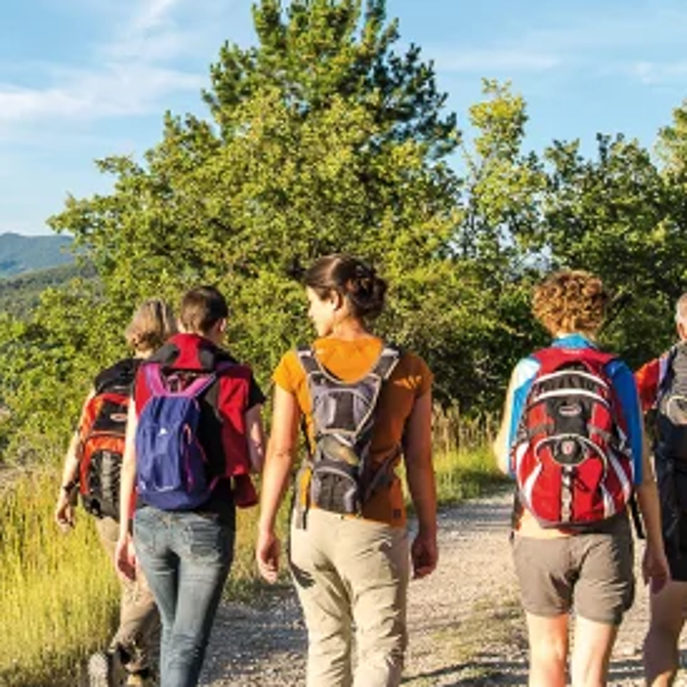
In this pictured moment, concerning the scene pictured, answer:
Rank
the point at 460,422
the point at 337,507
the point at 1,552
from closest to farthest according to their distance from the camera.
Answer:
the point at 337,507, the point at 1,552, the point at 460,422

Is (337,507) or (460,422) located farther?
(460,422)

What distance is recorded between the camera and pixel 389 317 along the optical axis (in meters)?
19.2

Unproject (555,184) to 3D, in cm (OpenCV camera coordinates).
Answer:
(501, -376, 2861)

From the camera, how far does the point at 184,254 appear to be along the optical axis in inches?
914

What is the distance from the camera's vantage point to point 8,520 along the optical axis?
27.6 ft

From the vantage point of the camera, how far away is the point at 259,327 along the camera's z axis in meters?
18.0

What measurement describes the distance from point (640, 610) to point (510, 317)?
15.0 metres

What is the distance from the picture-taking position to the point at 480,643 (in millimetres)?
7192

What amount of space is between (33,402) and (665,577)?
23.0 m

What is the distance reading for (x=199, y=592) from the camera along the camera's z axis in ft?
16.1

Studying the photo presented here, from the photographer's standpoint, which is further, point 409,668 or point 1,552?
point 1,552

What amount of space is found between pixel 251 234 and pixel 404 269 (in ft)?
10.5

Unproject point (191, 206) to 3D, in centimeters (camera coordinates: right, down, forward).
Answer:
(-285, -261, 2348)

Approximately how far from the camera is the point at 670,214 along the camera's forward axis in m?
28.4

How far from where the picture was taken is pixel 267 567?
4671 millimetres

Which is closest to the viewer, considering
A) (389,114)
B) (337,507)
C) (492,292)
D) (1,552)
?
(337,507)

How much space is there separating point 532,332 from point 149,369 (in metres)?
18.8

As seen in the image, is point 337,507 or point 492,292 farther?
point 492,292

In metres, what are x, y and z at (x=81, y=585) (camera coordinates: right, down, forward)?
(-1.48, 1.36, 7.30)

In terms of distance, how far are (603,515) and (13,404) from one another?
24129 mm

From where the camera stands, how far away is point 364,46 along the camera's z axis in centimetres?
3619

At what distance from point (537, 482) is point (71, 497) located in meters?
3.27
